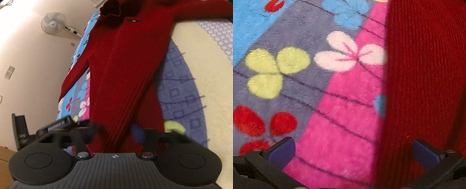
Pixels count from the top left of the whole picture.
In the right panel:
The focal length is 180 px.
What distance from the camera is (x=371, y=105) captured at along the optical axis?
7.42 inches

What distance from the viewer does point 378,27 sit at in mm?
234

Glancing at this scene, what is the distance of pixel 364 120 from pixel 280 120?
0.082m

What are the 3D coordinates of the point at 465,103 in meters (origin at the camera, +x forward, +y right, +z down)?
(0.197, 0.148, 0.012)

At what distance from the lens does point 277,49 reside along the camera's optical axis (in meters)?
0.181

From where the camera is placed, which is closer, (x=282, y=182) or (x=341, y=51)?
(x=282, y=182)

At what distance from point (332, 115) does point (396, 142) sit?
6.8cm

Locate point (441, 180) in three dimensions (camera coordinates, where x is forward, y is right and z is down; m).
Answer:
(0.066, 0.040, 0.038)

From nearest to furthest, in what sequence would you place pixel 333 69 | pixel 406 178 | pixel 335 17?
1. pixel 406 178
2. pixel 333 69
3. pixel 335 17

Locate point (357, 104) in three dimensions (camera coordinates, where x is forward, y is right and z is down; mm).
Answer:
(184, 8, 11)

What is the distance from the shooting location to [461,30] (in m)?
0.262

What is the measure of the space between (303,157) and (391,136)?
0.283 feet

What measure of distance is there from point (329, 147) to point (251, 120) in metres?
0.076

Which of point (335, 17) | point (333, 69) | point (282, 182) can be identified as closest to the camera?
point (282, 182)

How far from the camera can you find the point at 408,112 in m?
0.183

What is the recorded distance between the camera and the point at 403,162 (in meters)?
0.161

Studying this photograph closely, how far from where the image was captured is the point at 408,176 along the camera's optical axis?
0.155 m

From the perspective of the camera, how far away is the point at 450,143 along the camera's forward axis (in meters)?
0.177

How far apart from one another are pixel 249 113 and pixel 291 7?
0.468 feet

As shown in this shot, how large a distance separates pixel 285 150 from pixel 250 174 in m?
0.039

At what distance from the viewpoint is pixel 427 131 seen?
17.8 centimetres

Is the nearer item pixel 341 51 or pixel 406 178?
pixel 406 178
